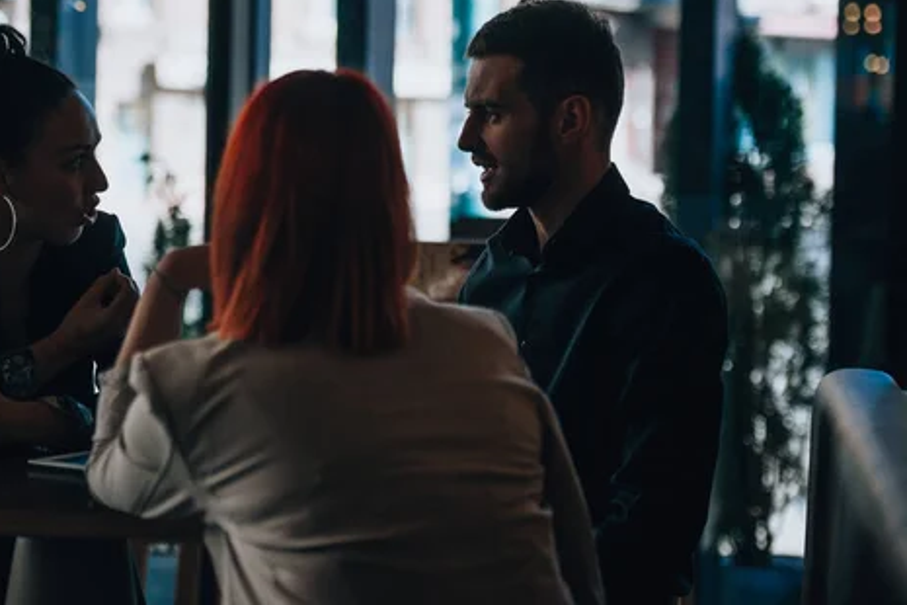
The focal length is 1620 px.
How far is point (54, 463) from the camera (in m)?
2.160
